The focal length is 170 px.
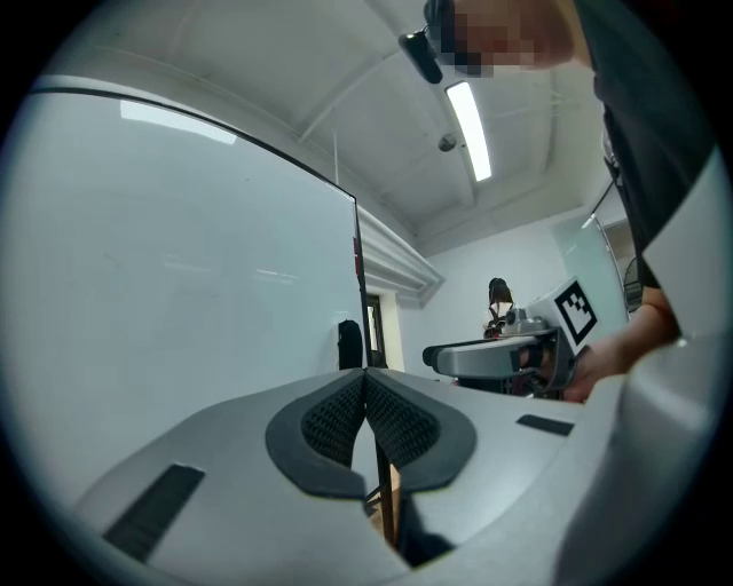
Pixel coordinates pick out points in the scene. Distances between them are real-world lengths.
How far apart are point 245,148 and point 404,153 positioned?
251.8 cm

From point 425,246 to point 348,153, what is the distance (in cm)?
243.5

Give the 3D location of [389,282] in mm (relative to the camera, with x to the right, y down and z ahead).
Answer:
(385, -133, 2759)

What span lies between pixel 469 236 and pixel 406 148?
203.4cm

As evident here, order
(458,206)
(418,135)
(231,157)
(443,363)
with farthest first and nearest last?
(458,206) > (418,135) > (231,157) > (443,363)

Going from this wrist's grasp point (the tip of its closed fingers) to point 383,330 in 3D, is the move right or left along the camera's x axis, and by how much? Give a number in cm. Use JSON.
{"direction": "right", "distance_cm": 27.2}

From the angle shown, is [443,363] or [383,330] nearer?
[443,363]

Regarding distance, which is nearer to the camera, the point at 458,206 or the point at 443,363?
the point at 443,363

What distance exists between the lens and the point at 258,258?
28.2cm

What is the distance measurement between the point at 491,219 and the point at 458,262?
1.084 meters

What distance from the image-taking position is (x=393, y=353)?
2615 mm

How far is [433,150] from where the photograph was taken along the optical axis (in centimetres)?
198.2

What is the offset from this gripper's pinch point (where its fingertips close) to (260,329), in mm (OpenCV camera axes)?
(-184, 11, 149)

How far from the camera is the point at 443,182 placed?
8.517 ft

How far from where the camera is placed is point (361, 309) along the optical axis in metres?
0.456

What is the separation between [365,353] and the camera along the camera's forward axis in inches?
16.72

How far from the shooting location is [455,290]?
311.7cm

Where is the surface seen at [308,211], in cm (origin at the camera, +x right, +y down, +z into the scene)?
(-14.4, -20.0, 40.1)

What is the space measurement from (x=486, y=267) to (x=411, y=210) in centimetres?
181.9

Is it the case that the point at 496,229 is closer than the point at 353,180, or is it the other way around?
the point at 353,180

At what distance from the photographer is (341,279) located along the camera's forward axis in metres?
0.431

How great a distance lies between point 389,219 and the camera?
9.626 feet

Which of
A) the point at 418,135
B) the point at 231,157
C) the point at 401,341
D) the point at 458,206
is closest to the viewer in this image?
the point at 231,157

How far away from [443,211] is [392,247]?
2476mm

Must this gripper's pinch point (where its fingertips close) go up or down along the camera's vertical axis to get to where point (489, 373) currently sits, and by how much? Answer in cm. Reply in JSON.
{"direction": "down", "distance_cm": 2.0}

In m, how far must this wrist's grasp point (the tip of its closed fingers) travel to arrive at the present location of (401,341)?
2.715

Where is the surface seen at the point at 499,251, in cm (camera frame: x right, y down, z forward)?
(242.7, -71.1, 264.0)
